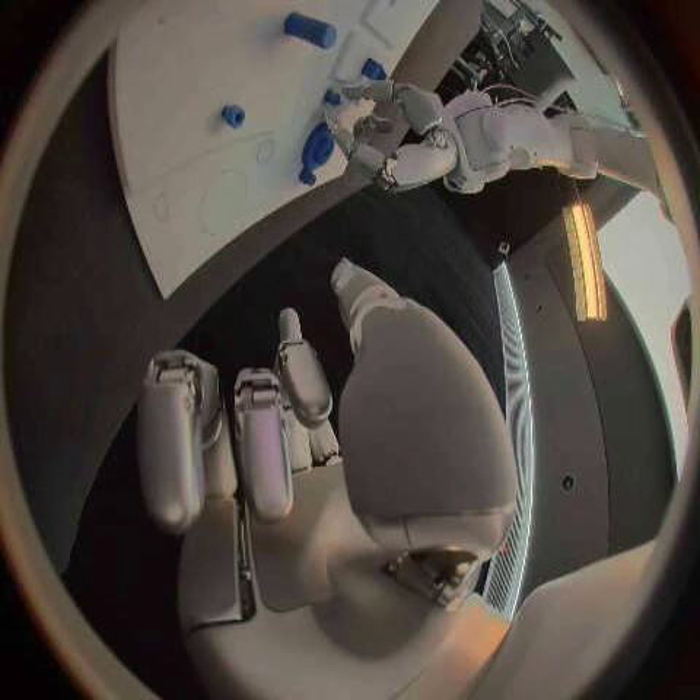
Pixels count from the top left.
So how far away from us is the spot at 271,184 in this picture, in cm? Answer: 21 centimetres
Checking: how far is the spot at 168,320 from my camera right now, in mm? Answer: 190 millimetres
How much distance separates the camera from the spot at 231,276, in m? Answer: 0.28 metres
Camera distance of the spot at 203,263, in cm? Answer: 20 centimetres
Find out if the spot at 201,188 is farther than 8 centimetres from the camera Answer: yes
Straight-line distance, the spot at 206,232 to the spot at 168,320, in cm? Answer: 11 centimetres
